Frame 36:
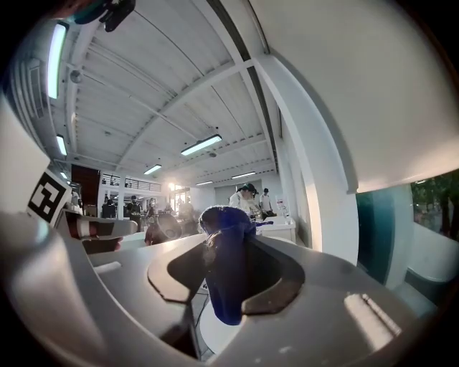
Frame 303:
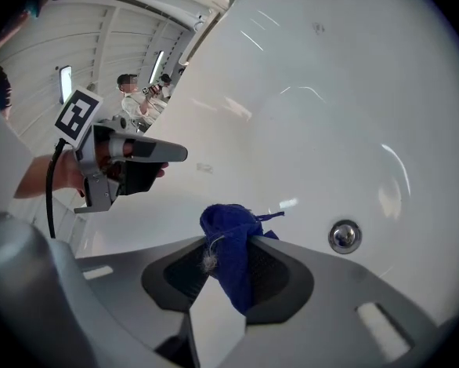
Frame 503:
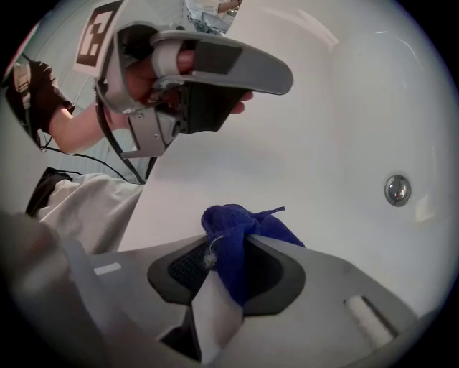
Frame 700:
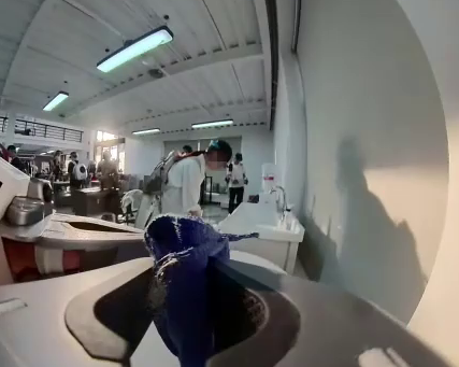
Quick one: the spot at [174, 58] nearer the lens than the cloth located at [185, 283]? No
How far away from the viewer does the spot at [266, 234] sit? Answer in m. 1.01 meters
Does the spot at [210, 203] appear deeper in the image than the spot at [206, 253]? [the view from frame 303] Yes
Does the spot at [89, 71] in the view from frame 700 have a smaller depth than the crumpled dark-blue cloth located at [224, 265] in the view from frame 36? No
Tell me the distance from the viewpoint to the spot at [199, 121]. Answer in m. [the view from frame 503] 0.11 meters
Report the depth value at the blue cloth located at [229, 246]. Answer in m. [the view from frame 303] 0.09 meters
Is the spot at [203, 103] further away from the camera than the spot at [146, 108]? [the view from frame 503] Yes
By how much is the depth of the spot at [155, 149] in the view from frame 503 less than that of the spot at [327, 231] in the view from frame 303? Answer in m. 0.11 meters
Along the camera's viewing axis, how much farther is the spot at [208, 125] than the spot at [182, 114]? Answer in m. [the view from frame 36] 0.43 meters
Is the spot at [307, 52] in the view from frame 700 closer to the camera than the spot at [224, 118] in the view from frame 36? Yes
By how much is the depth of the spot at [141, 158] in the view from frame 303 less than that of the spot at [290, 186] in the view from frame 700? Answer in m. 1.58 meters
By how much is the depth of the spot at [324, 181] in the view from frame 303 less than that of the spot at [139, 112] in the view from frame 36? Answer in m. 1.26 meters
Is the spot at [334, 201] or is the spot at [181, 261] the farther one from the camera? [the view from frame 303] The spot at [334, 201]
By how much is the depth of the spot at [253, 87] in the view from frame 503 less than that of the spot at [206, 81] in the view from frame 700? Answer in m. 2.68 meters
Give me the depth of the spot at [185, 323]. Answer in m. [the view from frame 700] 0.07 meters
